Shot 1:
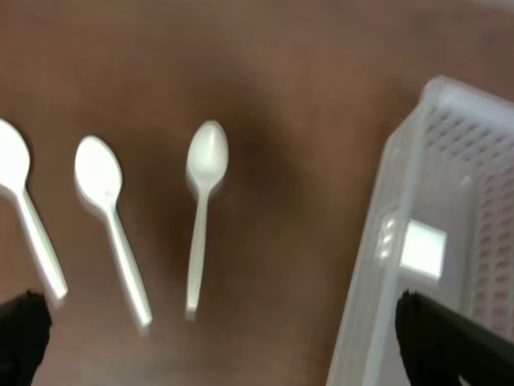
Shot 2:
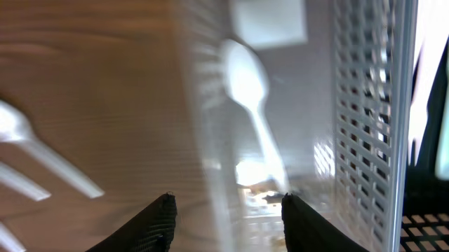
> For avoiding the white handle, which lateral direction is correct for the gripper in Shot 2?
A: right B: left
A
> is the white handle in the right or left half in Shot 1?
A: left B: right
A
